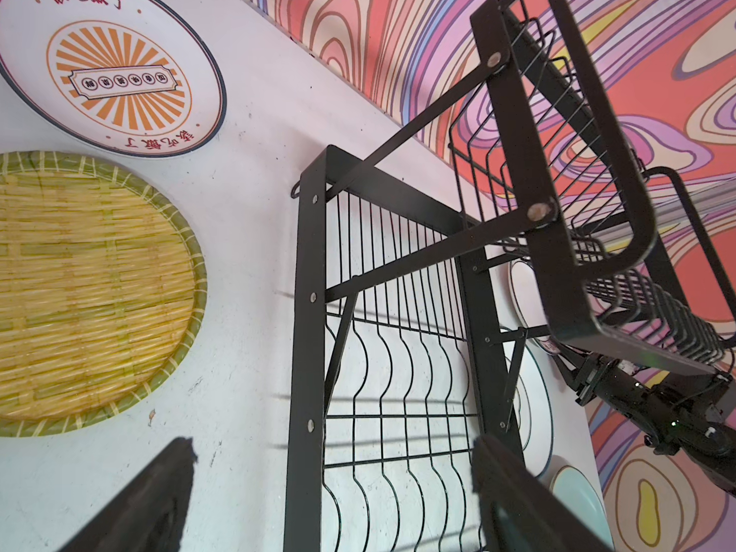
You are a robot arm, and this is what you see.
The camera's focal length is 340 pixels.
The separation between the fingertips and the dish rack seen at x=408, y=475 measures 32.2 cm.
